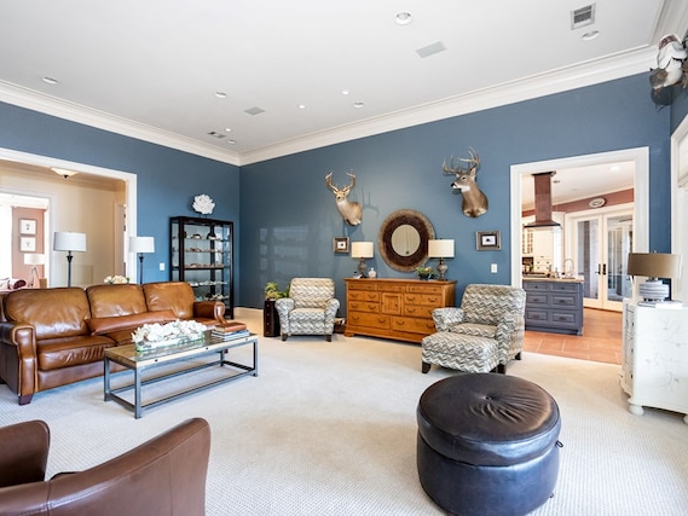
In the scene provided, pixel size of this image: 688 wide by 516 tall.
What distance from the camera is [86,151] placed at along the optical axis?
567 centimetres

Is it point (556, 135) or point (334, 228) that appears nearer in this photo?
point (556, 135)

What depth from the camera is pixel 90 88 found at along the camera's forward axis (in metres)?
4.86

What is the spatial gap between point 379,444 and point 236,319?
19.0 feet

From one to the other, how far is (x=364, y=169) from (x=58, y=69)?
408 centimetres

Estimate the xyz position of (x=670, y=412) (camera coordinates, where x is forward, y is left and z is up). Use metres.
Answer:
(2.86, -2.55, -1.21)

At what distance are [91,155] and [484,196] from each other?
5769 mm

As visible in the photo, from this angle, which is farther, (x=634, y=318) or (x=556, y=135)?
(x=556, y=135)

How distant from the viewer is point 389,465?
219cm

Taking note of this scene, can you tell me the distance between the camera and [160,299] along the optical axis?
4.86 metres

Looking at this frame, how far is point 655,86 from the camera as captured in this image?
10.7ft

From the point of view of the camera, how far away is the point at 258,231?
24.9 feet

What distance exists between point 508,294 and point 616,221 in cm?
636

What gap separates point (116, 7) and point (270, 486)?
396 cm

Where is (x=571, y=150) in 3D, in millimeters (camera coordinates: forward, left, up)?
(4356, -2690, 1272)

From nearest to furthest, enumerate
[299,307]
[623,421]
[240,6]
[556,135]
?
[623,421] → [240,6] → [556,135] → [299,307]

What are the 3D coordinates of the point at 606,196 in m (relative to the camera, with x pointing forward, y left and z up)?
(8.83, -6.31, 1.48)

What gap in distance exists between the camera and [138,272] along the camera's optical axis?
618 cm

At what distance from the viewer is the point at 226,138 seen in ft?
22.5

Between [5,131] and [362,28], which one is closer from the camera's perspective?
[362,28]

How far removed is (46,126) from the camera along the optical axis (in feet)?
17.3

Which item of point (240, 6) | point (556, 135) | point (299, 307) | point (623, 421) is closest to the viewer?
point (623, 421)

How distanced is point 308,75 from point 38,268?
857cm
